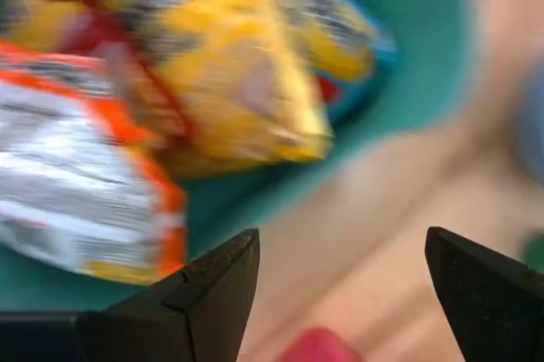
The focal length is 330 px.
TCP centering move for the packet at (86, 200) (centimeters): 10.7 left, then 0.2 up
